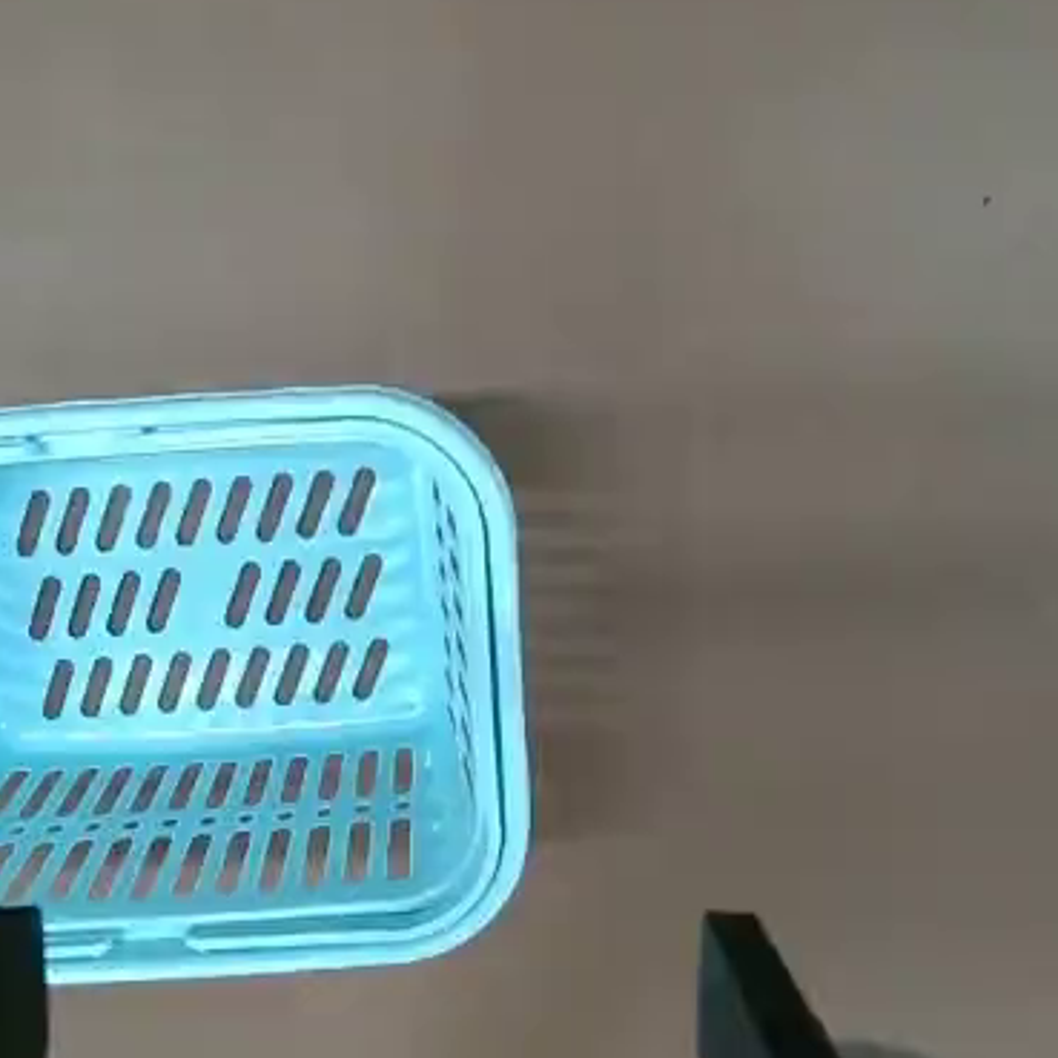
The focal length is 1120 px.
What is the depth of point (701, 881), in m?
0.65
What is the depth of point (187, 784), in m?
0.58
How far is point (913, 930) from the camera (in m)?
0.66
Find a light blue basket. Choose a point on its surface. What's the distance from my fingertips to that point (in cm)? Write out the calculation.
Where the fingertips would meet: pixel (379, 930), depth ≈ 15.6 cm
Light blue basket: pixel (156, 669), depth ≈ 61.8 cm
Ahead = object depth - fingertip depth = 61.8 - 15.6 = 46.2 cm
Right of the fingertips ≈ -14.8 cm
Down from the fingertips ≈ 0.5 cm
Straight-line distance = √(ahead² + right² + down²) = √(46.2² + (-14.8)² + 0.5²) = 48.5 cm
